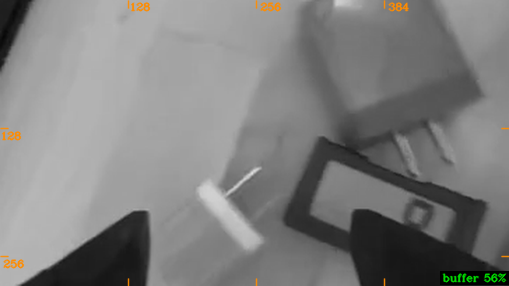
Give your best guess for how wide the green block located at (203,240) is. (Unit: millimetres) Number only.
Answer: 33
